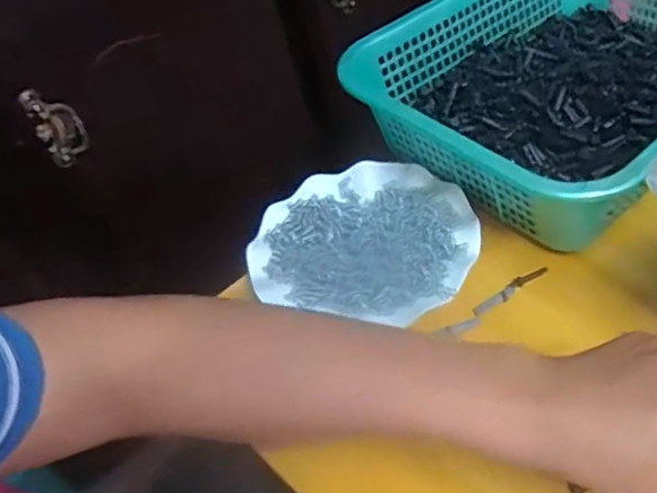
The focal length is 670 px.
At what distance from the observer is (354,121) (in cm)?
102.5

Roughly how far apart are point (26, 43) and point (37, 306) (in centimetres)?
39.5

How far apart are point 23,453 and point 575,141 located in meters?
0.429

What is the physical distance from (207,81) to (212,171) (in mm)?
169

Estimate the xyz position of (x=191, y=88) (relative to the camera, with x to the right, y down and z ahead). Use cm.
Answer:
(-16.0, -19.0, 83.6)

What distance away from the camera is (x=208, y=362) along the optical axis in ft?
1.129

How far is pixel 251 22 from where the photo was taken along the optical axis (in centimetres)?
78.1

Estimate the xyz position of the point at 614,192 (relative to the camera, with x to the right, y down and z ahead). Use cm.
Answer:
(19.3, -3.6, 42.5)

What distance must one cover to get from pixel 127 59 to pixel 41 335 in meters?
0.460

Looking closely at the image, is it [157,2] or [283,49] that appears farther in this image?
[283,49]

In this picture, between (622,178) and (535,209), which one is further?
(535,209)

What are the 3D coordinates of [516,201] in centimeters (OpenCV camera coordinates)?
(14.6, -3.5, 50.2)

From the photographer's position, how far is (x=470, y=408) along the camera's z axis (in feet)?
1.068

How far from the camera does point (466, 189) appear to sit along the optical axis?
1.835 ft

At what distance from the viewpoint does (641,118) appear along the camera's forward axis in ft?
1.754

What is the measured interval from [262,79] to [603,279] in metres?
0.550

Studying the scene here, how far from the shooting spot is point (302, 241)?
22.04 inches

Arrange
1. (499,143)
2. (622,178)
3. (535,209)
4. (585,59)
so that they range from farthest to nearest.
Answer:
(585,59) → (499,143) → (535,209) → (622,178)

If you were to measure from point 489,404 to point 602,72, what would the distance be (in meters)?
0.399

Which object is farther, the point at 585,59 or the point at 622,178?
the point at 585,59

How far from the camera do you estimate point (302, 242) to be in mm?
559

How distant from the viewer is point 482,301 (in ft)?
1.670

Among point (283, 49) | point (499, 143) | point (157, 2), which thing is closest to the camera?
point (499, 143)
